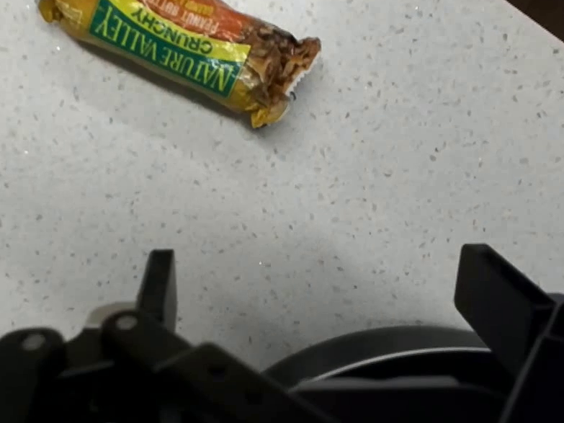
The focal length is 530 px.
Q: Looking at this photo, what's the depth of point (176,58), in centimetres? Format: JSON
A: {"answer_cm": 22.0}
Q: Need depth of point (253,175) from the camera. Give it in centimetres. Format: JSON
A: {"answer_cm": 26.3}
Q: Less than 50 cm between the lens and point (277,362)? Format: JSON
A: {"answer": true}
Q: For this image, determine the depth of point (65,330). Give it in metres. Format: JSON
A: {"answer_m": 0.265}
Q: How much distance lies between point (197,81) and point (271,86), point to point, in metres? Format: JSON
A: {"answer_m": 0.034}
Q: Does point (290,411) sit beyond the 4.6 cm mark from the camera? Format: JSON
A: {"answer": true}
